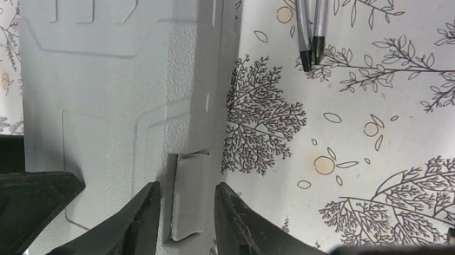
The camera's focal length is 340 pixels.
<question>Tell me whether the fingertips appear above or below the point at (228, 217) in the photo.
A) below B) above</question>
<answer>B</answer>
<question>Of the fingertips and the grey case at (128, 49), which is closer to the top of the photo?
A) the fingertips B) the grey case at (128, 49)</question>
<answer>B</answer>
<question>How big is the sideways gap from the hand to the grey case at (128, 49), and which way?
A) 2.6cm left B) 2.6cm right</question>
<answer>A</answer>
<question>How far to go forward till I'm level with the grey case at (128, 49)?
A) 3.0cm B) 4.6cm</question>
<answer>B</answer>
